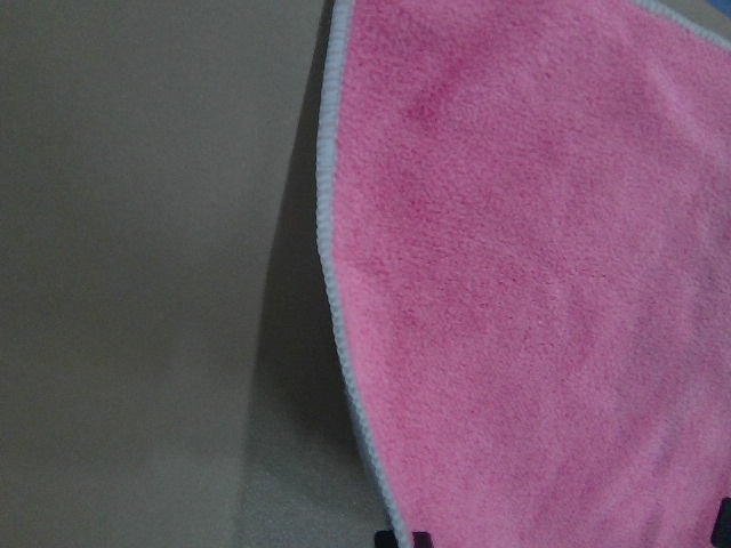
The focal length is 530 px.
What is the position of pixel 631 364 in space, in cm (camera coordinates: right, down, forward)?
(11.6, 3.9, 23.1)

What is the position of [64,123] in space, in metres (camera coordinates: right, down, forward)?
(-0.083, -0.042, 0.146)

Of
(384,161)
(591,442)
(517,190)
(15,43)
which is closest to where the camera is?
(15,43)

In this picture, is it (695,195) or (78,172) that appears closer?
(78,172)

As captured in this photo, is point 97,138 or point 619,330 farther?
point 619,330

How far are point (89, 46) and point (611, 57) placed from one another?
0.618 feet

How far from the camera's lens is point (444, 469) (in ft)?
0.650

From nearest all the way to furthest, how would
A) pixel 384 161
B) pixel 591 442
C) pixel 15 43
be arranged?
pixel 15 43, pixel 384 161, pixel 591 442

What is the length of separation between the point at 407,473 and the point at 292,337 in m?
0.066

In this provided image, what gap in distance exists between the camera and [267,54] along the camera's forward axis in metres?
0.164

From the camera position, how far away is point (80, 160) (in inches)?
5.83

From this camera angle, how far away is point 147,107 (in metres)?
0.153

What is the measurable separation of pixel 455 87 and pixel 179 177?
0.099 m

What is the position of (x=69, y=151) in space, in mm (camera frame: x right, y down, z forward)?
(-82, -35, 147)

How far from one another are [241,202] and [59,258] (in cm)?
5.3

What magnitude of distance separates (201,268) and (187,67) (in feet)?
0.196

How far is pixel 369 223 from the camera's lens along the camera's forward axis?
7.03 inches

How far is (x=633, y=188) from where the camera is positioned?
222 mm

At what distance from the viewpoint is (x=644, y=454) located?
238 mm

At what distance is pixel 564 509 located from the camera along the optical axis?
22.4 cm

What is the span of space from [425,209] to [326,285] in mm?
44

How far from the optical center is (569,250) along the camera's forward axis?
0.212 m

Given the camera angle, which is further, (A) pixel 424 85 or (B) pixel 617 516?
(B) pixel 617 516
